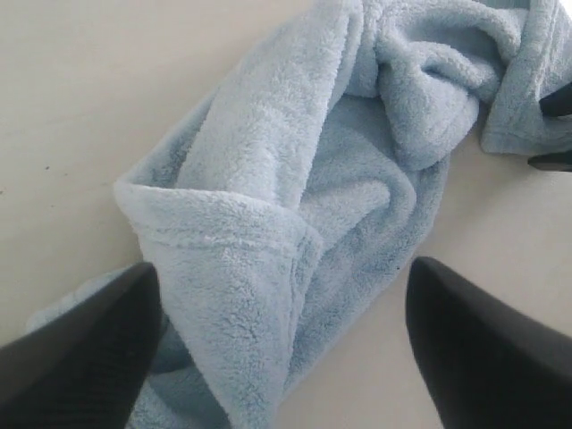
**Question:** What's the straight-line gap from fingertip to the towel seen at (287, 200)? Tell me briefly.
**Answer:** The towel seen at (287, 200) sits 0.110 metres from the gripper's fingertips.

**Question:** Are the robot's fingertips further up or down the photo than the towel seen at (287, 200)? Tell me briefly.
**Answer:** The robot's fingertips are further down in the photo.

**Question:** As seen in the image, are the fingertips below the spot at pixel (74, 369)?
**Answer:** No.

